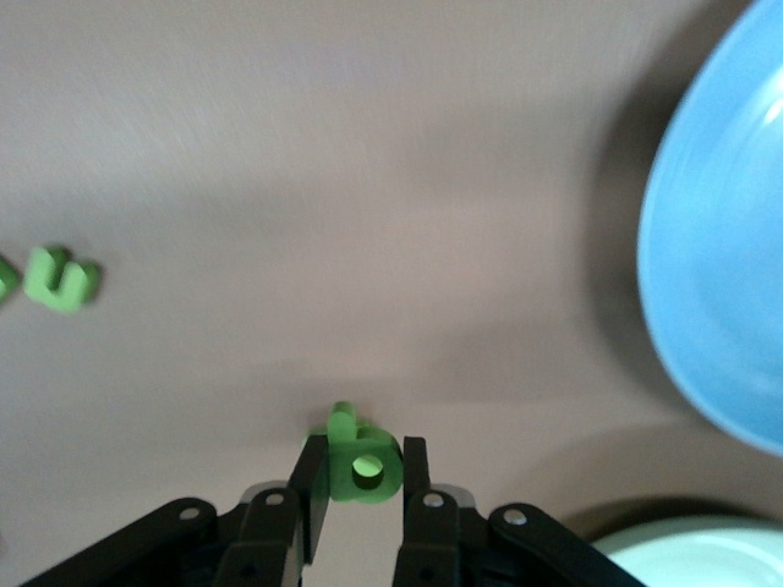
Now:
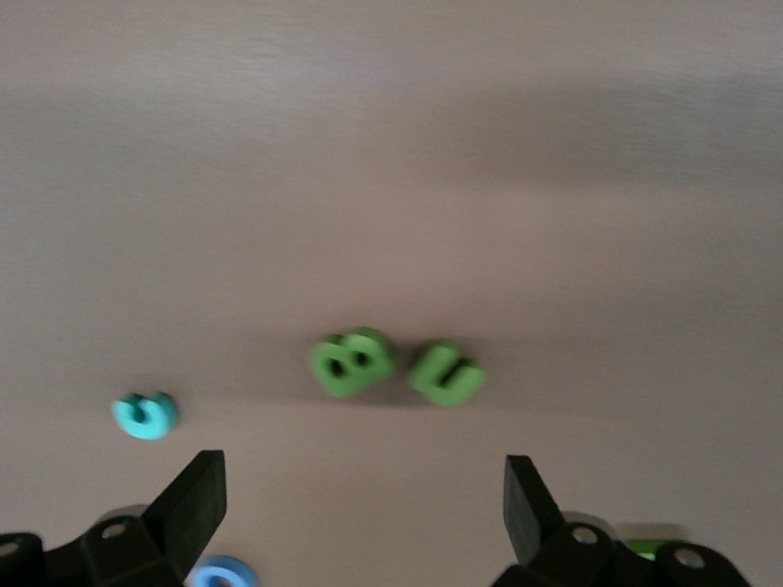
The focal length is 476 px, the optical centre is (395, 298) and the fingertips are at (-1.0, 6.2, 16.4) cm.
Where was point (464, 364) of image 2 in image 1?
[68, 265]
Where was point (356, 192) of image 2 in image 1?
out of view
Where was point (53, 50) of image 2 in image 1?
out of view
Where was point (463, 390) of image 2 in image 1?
[73, 290]
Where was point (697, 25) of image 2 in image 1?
out of view
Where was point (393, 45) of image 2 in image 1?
out of view
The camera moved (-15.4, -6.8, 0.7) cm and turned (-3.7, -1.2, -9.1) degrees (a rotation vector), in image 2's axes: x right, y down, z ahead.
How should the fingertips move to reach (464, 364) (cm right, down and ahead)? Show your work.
Same point in image 1: (68, 265)
Lens distortion: small
Without the rotation = (68, 265) rotated by (3.7, 1.2, 9.1) degrees = (91, 184)
Shift in x = 91 − 464 = -373 px
Pixels from centre = 91 − 395 = -304 px
Depth = (focal length × move right − pixels from centre × move ahead) / shift = (476 × (-15.4) − (-304) × 0.7) / (-373) = (-7330.4 − (-212.8)) / (-373) = -7117.6 / (-373) = 19.1 cm
Right of the camera = (x − centre x) × depth / focal length = (464 − 395) × 19.1 / 476 = 2.8 cm
Down from the camera = (y − centre y) × depth / focal length = (364 − 298) × 19.1 / 476 = 2.6 cm
Offset = (right, down, depth) − fingertips = (2.8, 2.6, 19.1) − (-1.0, 6.2, 16.4) = (3.8, -3.6, 2.7) cm
Would the fingertips close on that exact spot? no
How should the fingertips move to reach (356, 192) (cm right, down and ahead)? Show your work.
Same point in image 1: out of view, so can't triangulate
Estimated depth ≈ 18.1 cm
Right of the camera = (x − centre x) × depth / focal length = (356 − 395) × 18.1 / 476 = -1.5 cm
Down from the camera = (y − centre y) × depth / focal length = (192 − 298) × 18.1 / 476 = -4.0 cm
Offset = (right, down, depth) − fingertips = (-1.5, -4.0, 18.1) − (-1.0, 6.2, 16.4) = (-0.5, -10.2, 1.7) cm
Would the fingertips close on that exact spot? no
